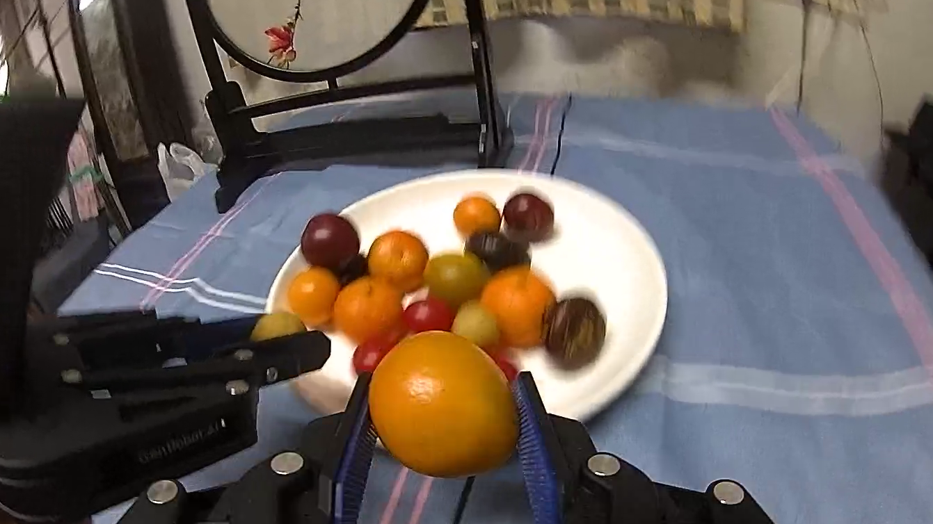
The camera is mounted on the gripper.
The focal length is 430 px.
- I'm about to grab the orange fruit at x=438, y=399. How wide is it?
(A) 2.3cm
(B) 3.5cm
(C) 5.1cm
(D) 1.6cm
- B
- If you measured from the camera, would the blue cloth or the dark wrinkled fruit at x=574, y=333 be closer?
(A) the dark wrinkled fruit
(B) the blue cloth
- A
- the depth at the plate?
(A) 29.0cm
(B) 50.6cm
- A
